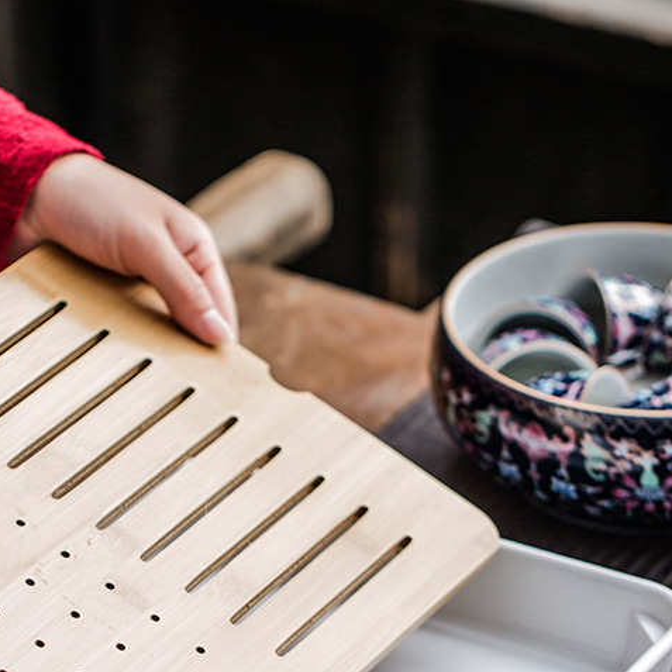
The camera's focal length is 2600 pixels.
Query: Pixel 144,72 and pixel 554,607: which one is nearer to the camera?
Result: Pixel 554,607
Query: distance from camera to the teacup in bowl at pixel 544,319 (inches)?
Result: 45.7 inches
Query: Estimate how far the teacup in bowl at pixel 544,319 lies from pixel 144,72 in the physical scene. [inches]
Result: 45.6 inches
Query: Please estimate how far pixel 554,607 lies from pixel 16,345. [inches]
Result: 9.5 inches
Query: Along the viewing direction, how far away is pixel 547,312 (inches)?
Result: 45.6 inches
